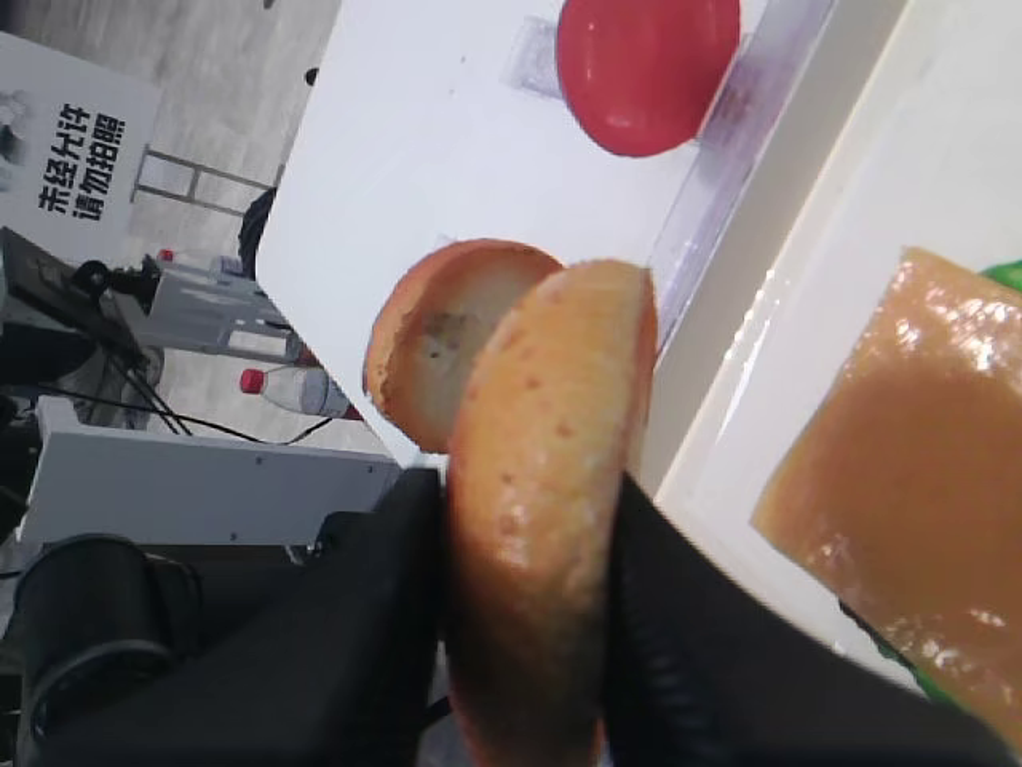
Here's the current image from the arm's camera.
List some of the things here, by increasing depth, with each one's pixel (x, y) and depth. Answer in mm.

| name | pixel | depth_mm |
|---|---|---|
| brown meat slice | [901, 494] | 187 |
| white tray | [930, 155] | 251 |
| red tomato slice | [641, 77] | 285 |
| white tray | [423, 127] | 497 |
| plastic bottle | [304, 390] | 1061 |
| plastic bottle | [213, 264] | 1285 |
| white sign | [75, 133] | 2275 |

